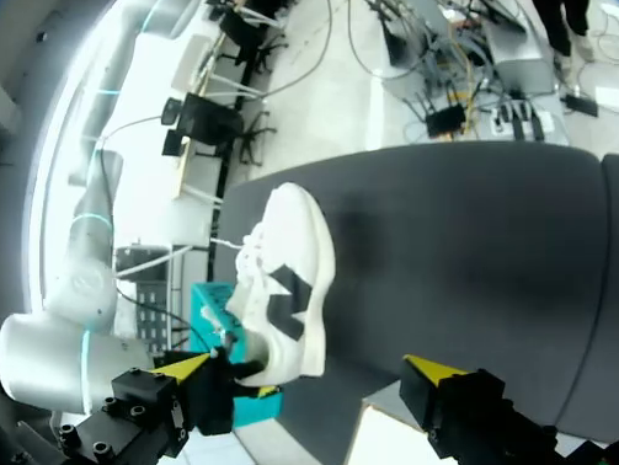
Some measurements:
measured distance the shoe at (286, 284) to the spot at pixel (198, 161): 11 ft.
measured depth of the shoe at (286, 284): 1 ft.
the spot at pixel (198, 161) z distance from camera: 10 ft.
which nearer the spot at pixel (222, 270) or the spot at pixel (129, 76): The spot at pixel (222, 270).
the spot at pixel (405, 165)/the spot at pixel (164, 70) closer to camera: The spot at pixel (405, 165).
d(the spot at pixel (239, 126), the spot at pixel (222, 270)): 6 ft.
